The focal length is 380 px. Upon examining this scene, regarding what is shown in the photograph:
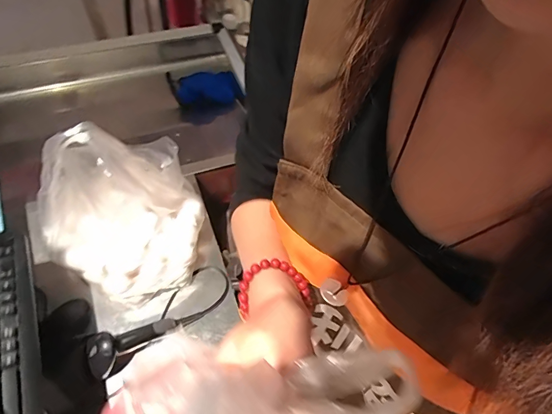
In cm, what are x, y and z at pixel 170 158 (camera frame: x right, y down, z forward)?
(-19.3, -8.8, 69.9)

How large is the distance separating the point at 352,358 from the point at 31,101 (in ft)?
4.29

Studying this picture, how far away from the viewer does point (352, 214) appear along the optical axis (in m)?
0.26

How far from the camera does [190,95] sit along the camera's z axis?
44.98 inches

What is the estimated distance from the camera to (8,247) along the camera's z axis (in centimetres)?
56.7

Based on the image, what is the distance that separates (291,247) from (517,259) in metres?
0.17

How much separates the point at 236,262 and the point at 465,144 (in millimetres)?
805

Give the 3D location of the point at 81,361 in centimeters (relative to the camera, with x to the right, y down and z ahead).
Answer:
(-33.8, 26.8, 66.2)

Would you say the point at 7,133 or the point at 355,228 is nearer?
the point at 355,228

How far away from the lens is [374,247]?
0.845 ft

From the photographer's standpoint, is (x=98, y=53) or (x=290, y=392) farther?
(x=98, y=53)

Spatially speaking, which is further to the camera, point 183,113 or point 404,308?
point 183,113

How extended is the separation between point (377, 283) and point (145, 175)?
0.52 meters

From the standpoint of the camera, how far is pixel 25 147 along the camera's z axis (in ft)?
3.91

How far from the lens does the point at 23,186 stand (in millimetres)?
1316

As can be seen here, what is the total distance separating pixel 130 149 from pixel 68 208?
0.506 feet

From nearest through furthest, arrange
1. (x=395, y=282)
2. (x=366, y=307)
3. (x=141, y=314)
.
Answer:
(x=395, y=282) → (x=366, y=307) → (x=141, y=314)

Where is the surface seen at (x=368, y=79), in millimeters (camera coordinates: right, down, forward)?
(53, -74, 220)

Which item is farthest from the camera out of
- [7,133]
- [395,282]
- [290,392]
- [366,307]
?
[7,133]

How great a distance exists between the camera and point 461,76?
0.625 ft

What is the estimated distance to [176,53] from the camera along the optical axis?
124.2cm

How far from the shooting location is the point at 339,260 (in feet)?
0.93

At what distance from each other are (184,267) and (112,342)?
0.17 meters
